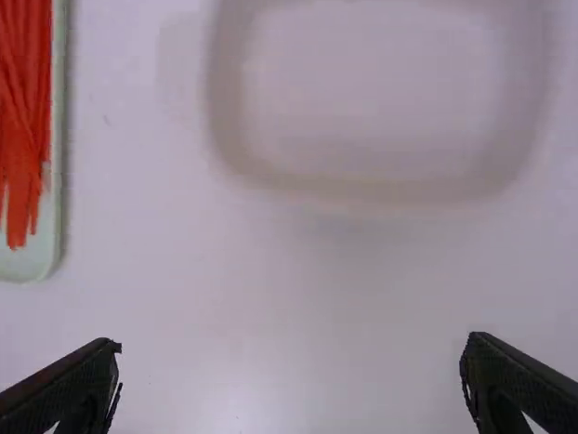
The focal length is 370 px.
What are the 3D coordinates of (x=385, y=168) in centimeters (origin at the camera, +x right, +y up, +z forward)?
(6.2, 3.1, 23.5)

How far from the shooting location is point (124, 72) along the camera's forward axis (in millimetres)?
254

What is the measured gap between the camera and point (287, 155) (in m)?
0.24

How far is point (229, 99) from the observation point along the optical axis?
24.6 cm

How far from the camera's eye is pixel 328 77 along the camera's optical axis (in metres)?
0.23

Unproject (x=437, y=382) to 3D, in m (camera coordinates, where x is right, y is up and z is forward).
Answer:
(0.104, -0.116, 0.253)

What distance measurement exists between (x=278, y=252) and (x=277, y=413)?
0.12m

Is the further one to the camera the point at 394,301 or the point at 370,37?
the point at 394,301

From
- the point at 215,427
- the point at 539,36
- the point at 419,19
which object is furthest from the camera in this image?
the point at 215,427

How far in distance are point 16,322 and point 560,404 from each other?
0.36 meters

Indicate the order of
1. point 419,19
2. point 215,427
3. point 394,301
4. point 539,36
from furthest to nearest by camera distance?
1. point 215,427
2. point 394,301
3. point 419,19
4. point 539,36

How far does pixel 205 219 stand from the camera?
0.854ft

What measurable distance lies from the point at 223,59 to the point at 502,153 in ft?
0.60

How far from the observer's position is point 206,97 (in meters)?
0.25

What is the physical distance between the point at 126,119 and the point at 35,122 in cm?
6.8

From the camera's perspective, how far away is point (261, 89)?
0.24 m

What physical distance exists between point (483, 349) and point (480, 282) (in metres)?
0.17

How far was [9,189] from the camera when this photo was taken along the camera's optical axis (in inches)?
10.74

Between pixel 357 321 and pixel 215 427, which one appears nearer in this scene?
pixel 357 321

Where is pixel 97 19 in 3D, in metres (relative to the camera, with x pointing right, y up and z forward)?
(-0.132, 0.137, 0.251)

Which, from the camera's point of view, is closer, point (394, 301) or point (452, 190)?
point (452, 190)

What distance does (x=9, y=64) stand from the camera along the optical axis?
0.837ft
